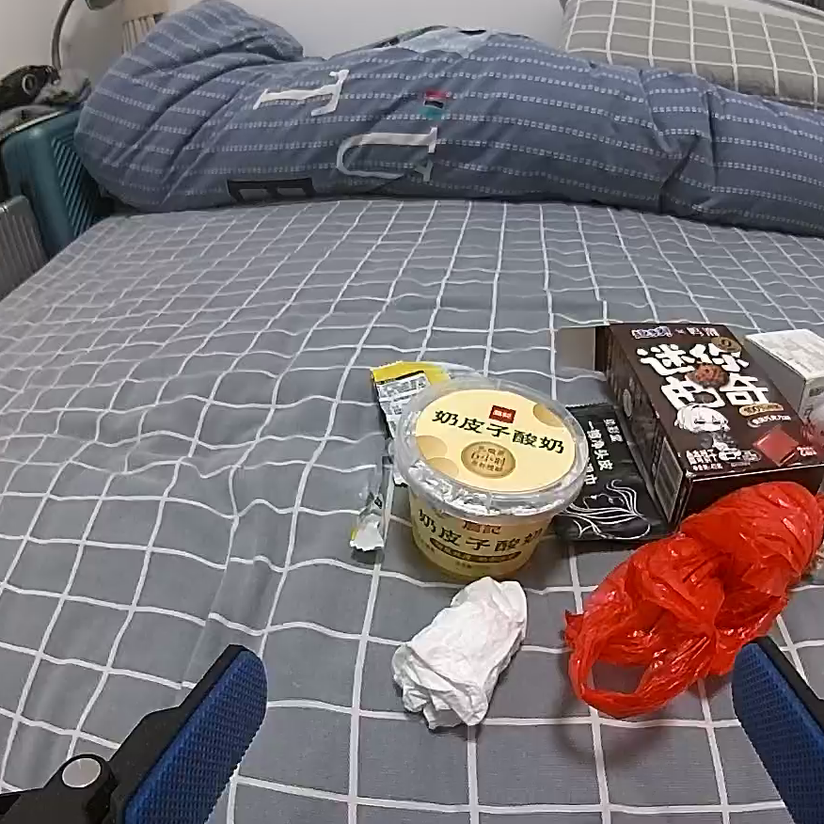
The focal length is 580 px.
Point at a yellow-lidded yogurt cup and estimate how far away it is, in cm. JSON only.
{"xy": [488, 456], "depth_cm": 24.8}
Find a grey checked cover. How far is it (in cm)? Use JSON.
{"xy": [137, 490], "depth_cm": 30.5}
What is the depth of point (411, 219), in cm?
71.0
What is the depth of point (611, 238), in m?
0.667
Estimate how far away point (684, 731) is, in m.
0.212
